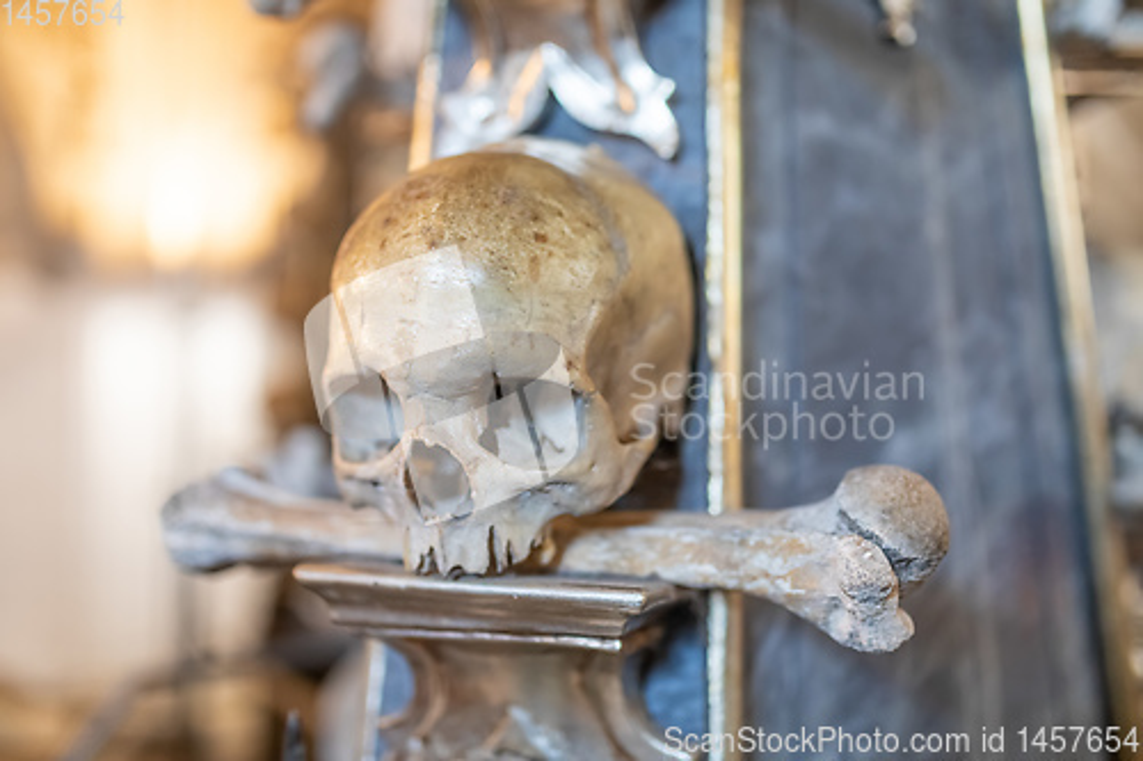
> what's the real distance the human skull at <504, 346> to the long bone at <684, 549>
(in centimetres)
12.3 cm
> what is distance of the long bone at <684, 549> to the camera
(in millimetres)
579 mm
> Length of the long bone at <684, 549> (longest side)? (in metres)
0.318 m
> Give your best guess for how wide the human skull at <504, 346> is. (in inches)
5.7 in
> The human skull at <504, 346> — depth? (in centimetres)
52.6 cm
